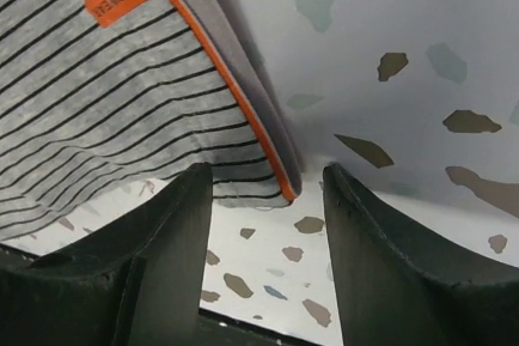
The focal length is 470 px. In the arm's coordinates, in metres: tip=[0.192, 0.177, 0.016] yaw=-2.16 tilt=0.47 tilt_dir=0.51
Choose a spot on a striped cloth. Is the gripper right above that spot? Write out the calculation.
Striped cloth: at (36, 108)
Going straight down, the gripper lands at: (265, 172)
Offset right in the picture ≈ -0.081 m
Offset up in the picture ≈ 0.008 m
Picture right, in the arm's axes = (cos(yaw), sin(yaw)) = (cos(-2.16), sin(-2.16)) = (-0.556, -0.831)
Picture up, in the arm's axes = (-sin(yaw), cos(yaw)) = (0.831, -0.556)
Move = offset right × picture right + offset up × picture up = -0.081 × (-0.556, -0.831) + 0.008 × (0.831, -0.556) = (0.052, 0.063) m
New position = tip + move = (0.192, 0.177) + (0.052, 0.063) = (0.244, 0.240) m
Length of the move = √(0.052² + 0.063²) = 0.082 m
Lined up (within 0.02 m)? 0.082 ≥ 0.02, so no
